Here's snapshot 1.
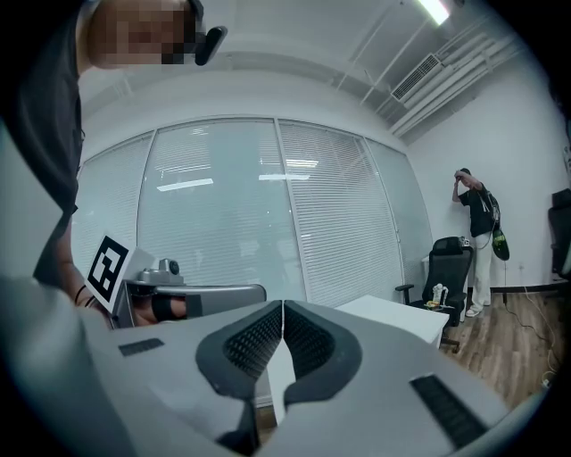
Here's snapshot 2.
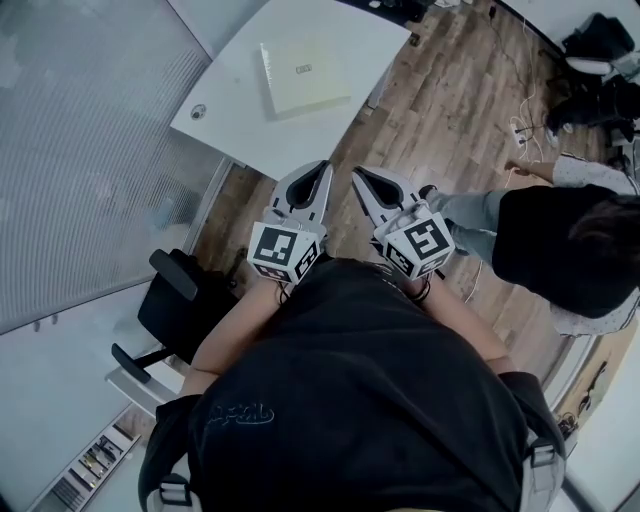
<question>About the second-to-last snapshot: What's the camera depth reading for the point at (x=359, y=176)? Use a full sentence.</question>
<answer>Measured from the camera, the point at (x=359, y=176) is 1153 mm away.</answer>
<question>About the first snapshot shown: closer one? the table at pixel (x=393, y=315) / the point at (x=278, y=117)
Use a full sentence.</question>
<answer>Of the table at pixel (x=393, y=315) and the point at (x=278, y=117), the one in front from the camera's view is the table at pixel (x=393, y=315).</answer>
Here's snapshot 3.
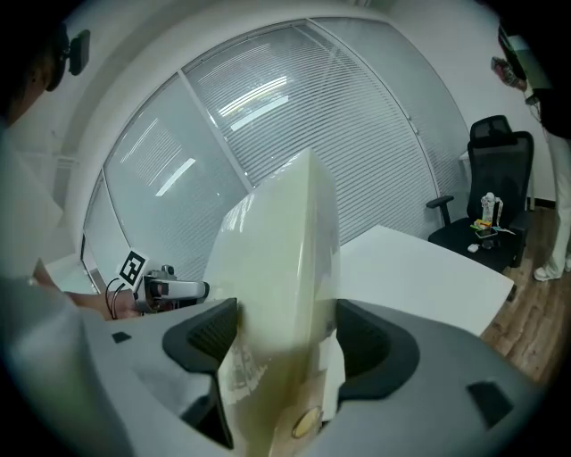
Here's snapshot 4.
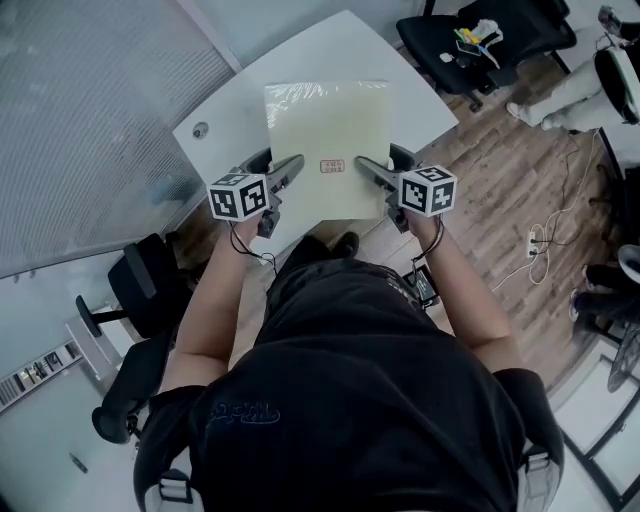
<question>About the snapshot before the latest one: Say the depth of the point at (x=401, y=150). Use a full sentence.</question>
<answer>The distance between the lens and the point at (x=401, y=150) is 587 mm.</answer>
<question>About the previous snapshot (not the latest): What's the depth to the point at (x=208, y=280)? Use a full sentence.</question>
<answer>The depth of the point at (x=208, y=280) is 150 mm.</answer>
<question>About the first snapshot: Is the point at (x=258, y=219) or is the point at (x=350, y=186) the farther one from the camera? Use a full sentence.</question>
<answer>Depth comparison of the point at (x=258, y=219) and the point at (x=350, y=186): the farther is the point at (x=350, y=186).</answer>
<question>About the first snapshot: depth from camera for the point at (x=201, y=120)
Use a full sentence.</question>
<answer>From where the picture was taken, the point at (x=201, y=120) is about 843 mm away.</answer>
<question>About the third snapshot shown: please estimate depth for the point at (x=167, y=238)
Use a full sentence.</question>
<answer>From the lens, the point at (x=167, y=238) is about 654 mm away.</answer>
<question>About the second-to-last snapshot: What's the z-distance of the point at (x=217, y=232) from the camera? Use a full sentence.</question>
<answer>In camera coordinates, the point at (x=217, y=232) has a depth of 655 mm.</answer>
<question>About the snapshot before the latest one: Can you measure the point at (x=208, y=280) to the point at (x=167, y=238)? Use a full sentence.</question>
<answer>The 3D distance between the point at (x=208, y=280) and the point at (x=167, y=238) comes to 798 mm.</answer>
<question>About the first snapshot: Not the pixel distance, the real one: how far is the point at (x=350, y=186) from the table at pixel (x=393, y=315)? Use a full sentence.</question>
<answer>The segment joining the point at (x=350, y=186) and the table at pixel (x=393, y=315) has a length of 1011 mm.</answer>
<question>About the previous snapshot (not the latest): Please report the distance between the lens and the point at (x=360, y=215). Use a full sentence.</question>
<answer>The depth of the point at (x=360, y=215) is 661 mm.</answer>
